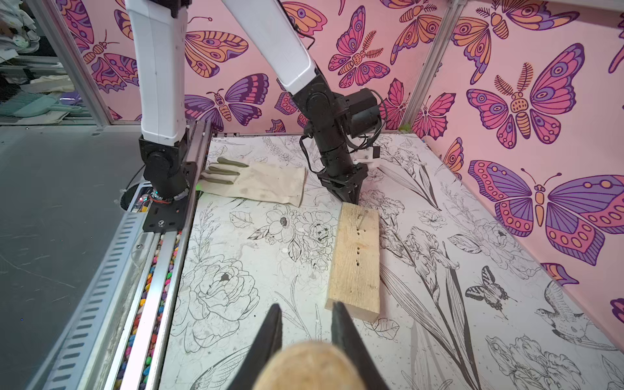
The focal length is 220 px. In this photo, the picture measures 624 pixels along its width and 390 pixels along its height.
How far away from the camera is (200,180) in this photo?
529mm

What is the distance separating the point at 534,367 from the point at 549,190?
1.090 feet

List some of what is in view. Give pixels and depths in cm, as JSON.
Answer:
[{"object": "glove", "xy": [256, 181], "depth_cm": 54.5}, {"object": "nail", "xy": [362, 216], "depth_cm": 46.0}]

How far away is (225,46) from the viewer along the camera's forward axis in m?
0.606

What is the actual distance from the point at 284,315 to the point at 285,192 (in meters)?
0.257

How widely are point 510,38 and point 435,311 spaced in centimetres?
60.9

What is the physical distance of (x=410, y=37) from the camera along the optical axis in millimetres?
679

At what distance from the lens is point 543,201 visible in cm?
47.9

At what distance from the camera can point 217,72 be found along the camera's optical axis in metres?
0.643

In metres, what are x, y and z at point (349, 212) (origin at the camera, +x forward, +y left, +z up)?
(0.463, -0.091, -0.041)

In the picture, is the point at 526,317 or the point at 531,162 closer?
the point at 526,317

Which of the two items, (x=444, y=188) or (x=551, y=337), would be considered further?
(x=444, y=188)

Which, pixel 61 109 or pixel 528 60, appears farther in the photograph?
pixel 61 109

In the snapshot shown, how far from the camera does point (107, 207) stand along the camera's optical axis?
45.9 centimetres

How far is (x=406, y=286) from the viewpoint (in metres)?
0.405

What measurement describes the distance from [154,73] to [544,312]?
747mm

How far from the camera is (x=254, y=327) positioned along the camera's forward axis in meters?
0.336

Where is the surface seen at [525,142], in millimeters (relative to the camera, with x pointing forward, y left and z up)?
(506, -506, 107)
